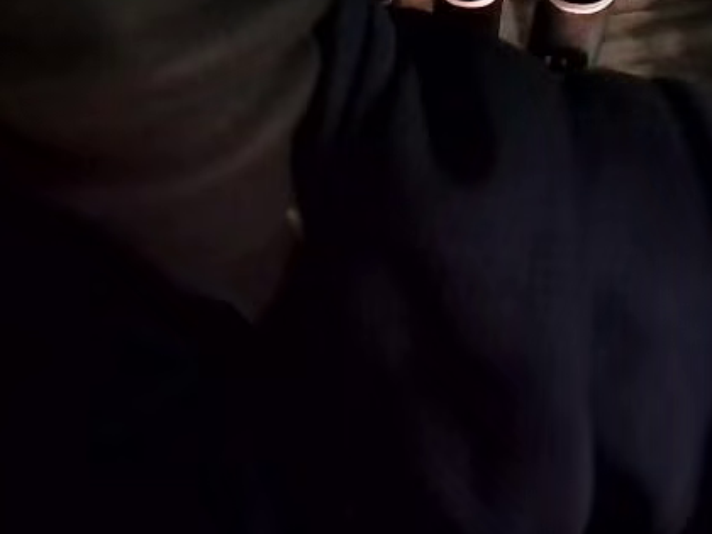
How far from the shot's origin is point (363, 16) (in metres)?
0.066

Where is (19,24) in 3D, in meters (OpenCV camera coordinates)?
(-0.028, -0.020, 0.045)

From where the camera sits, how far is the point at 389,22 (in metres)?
0.069

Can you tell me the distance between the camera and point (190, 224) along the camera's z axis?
0.215 feet

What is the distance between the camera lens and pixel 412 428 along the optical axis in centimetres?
6.6

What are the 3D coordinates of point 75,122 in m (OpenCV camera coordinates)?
(-0.027, -0.014, 0.053)

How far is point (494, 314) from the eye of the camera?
61 millimetres

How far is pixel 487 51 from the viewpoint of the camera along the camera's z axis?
0.073 meters

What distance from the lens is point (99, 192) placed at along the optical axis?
0.207 feet

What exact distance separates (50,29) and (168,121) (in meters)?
0.013

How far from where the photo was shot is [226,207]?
6.5 centimetres

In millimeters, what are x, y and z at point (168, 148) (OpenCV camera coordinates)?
(-20, -13, 58)

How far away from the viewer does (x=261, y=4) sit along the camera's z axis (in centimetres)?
5.3
